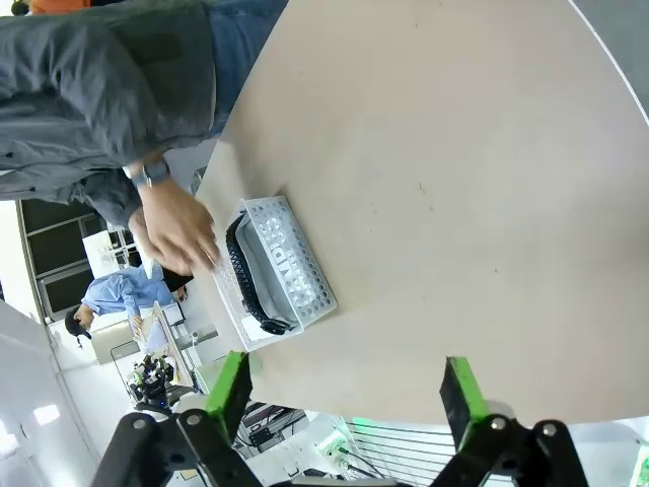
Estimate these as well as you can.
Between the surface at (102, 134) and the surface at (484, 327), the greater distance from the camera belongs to the surface at (102, 134).
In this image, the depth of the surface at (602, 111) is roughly 0.175 meters.
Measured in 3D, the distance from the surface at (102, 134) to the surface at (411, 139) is 0.411 meters.
